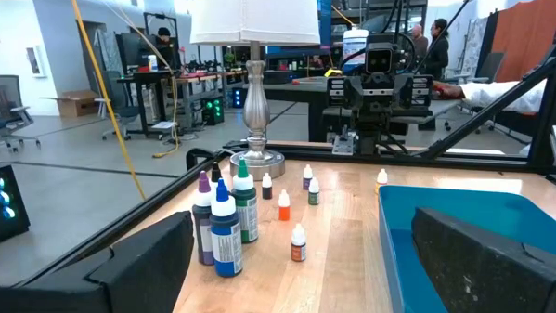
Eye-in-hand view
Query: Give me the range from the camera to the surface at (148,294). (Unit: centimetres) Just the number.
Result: 7.4
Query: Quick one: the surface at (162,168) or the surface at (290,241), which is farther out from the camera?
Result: surface at (162,168)
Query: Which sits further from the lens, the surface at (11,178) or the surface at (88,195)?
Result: surface at (88,195)
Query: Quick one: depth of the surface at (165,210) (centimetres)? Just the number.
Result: 51.0
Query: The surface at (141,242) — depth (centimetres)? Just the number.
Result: 7.6
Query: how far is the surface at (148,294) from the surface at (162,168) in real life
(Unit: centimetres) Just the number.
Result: 306.0
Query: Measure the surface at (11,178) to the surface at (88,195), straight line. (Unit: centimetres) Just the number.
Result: 56.7
